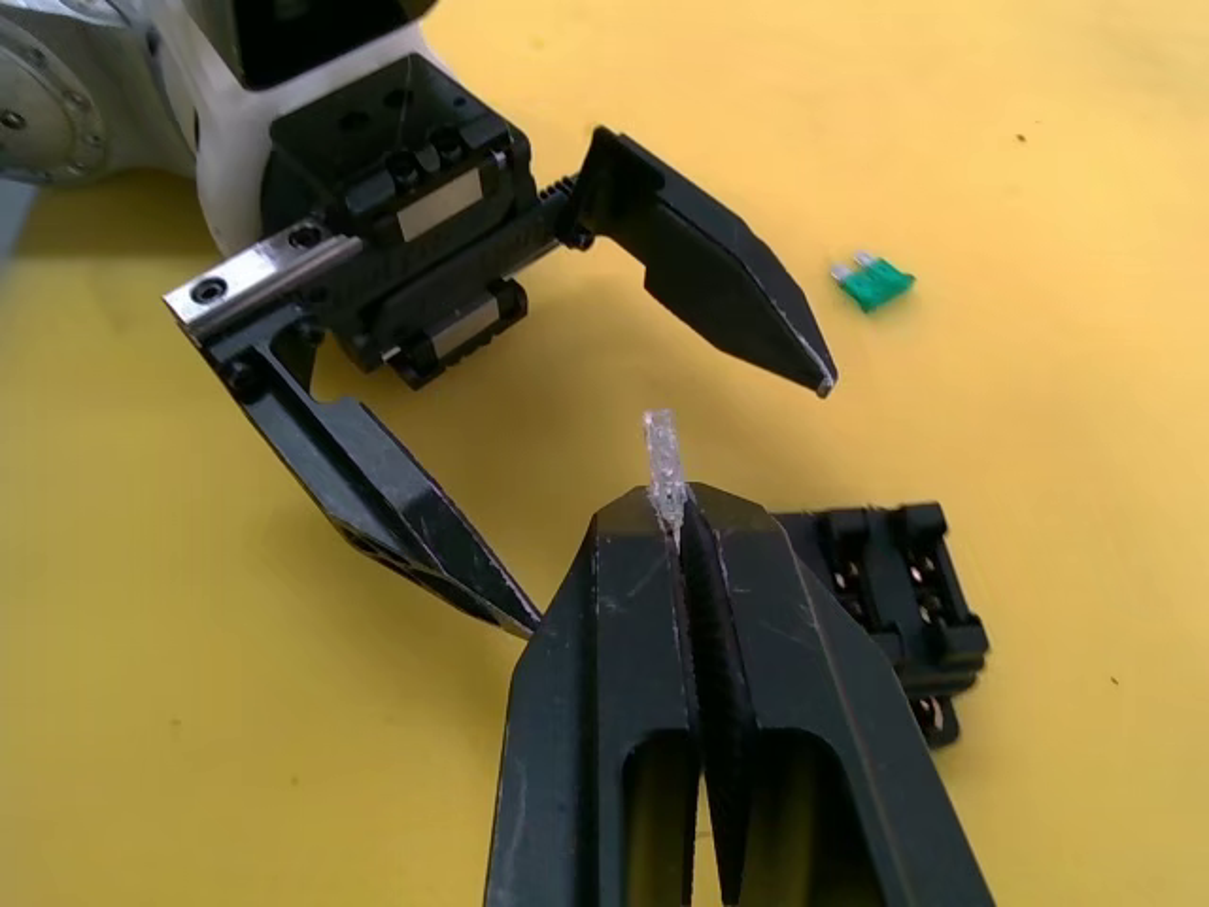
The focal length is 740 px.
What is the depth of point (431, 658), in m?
0.144
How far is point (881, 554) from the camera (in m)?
0.146
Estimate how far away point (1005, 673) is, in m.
0.153
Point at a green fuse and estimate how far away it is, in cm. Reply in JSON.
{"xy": [875, 282], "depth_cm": 20.5}
